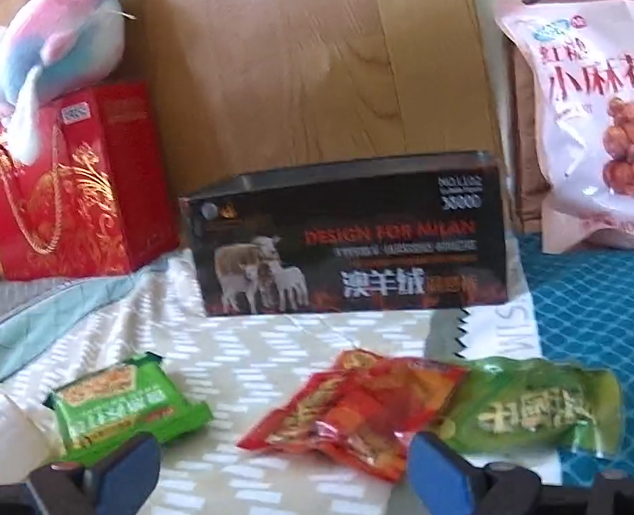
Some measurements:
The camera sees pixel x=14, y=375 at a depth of 12 inches.
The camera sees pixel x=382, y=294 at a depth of 12 inches.
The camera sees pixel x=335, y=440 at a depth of 7 inches.
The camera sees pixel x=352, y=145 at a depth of 20 inches.
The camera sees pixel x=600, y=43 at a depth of 13 inches.
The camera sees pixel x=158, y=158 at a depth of 22 inches.
